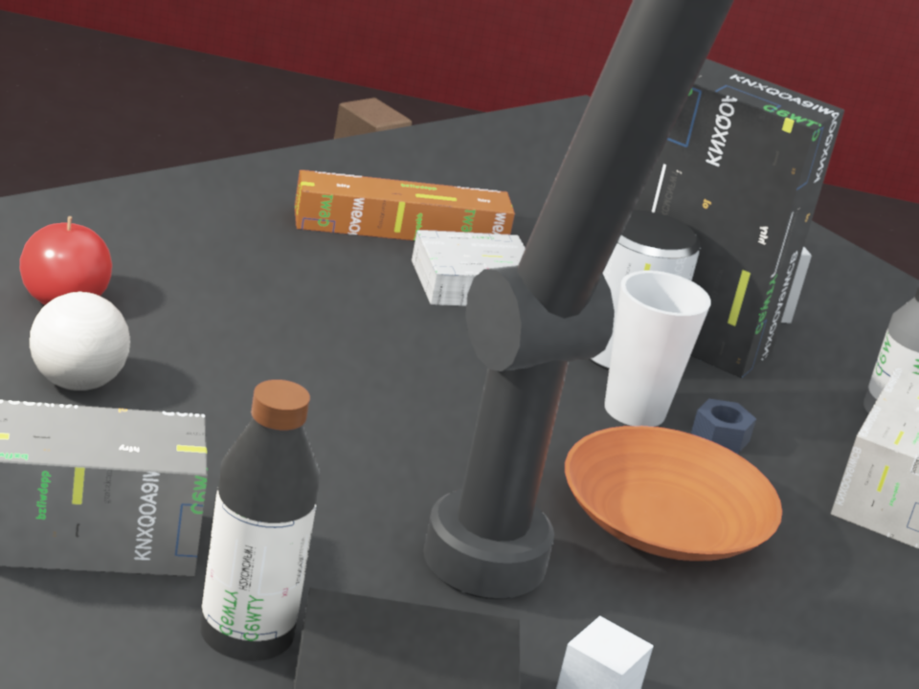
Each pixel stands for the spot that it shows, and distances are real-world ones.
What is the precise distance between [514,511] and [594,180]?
237 millimetres

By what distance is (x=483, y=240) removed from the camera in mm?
1479

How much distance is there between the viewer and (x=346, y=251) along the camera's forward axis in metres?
1.485

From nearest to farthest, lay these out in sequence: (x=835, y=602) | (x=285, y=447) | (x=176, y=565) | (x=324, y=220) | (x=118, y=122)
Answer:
(x=285, y=447)
(x=176, y=565)
(x=835, y=602)
(x=324, y=220)
(x=118, y=122)

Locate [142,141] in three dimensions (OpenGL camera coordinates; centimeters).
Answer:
(-66.8, 42.8, -377.9)

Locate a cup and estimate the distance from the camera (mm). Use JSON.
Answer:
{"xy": [652, 344], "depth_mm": 1279}

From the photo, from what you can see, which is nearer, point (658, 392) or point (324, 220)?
point (658, 392)

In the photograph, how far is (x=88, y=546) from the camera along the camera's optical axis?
3.463ft

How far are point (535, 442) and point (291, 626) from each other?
18.0 centimetres

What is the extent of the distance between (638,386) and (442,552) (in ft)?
0.854

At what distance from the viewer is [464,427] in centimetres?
127.8

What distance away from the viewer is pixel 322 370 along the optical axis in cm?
131.2

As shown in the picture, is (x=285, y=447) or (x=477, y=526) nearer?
(x=285, y=447)

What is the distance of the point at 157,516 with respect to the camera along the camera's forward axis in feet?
3.449

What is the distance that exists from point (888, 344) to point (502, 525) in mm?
424

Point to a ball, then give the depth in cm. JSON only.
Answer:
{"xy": [79, 341], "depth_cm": 119.2}

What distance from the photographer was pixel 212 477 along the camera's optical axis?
3.839 feet

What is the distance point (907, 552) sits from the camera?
48.70 inches

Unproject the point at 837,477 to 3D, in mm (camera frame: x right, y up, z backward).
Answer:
(275, -97, -1308)
